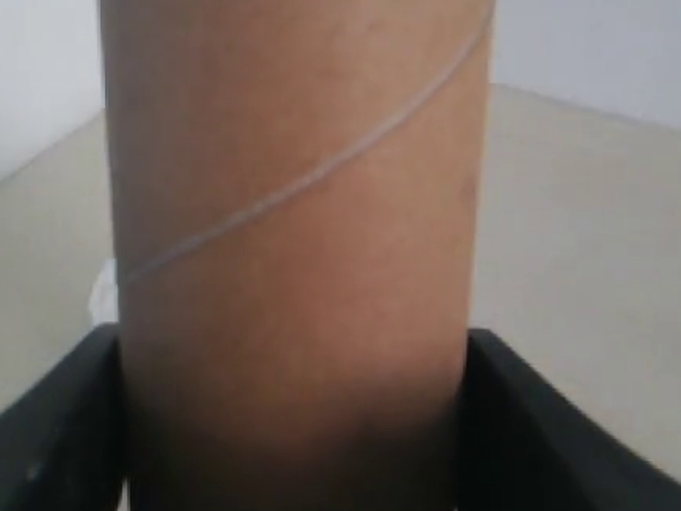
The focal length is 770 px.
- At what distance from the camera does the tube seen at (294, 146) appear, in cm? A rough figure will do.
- approximately 8 cm
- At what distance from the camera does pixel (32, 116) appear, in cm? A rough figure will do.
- approximately 84 cm
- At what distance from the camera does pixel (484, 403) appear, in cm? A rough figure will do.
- approximately 10 cm
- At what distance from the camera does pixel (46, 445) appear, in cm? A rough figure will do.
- approximately 8 cm
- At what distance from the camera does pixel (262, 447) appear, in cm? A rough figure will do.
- approximately 10 cm
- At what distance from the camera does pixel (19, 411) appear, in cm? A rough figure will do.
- approximately 9 cm
